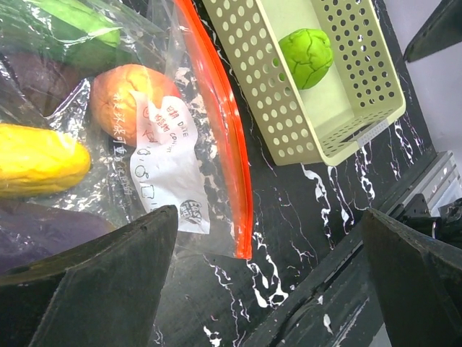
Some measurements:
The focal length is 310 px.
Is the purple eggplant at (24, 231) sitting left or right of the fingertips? Left
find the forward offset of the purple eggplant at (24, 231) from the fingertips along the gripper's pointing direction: Roughly 0.2 inches
